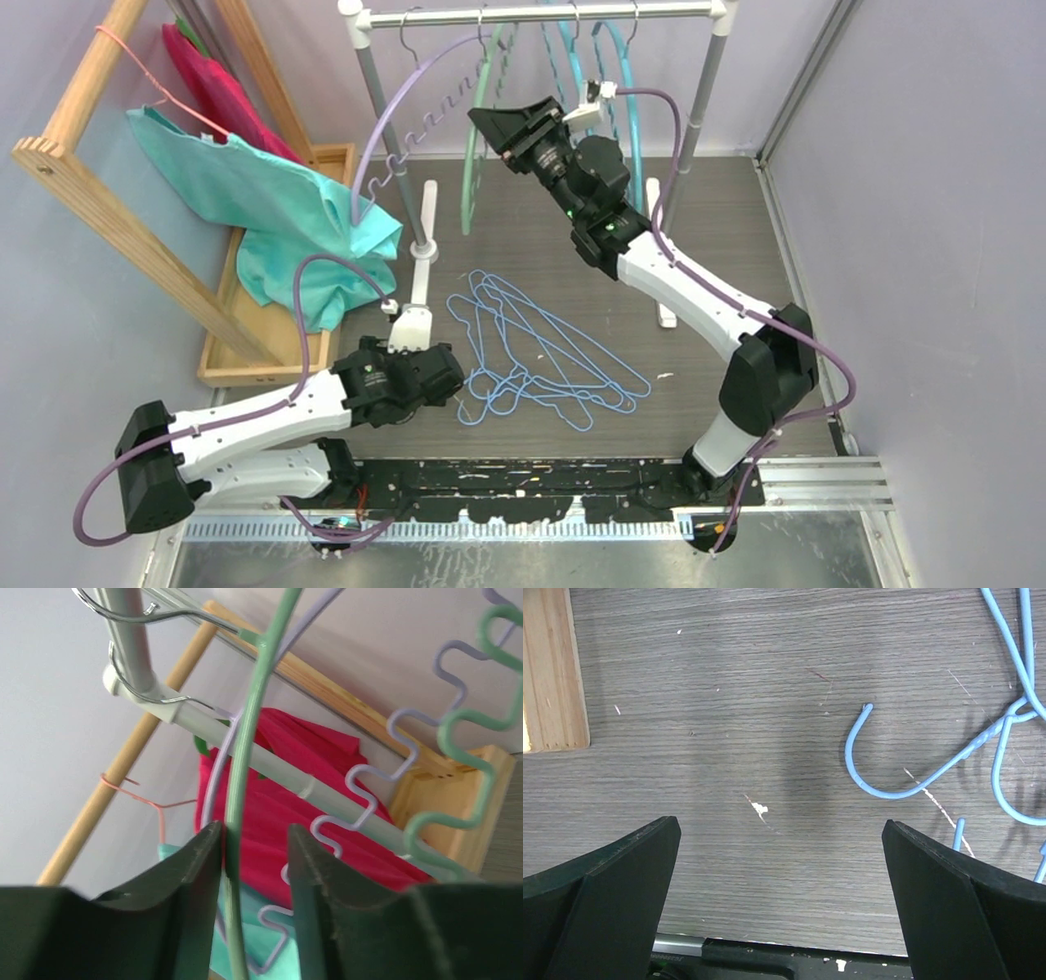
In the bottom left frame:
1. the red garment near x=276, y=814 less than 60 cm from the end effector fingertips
Yes
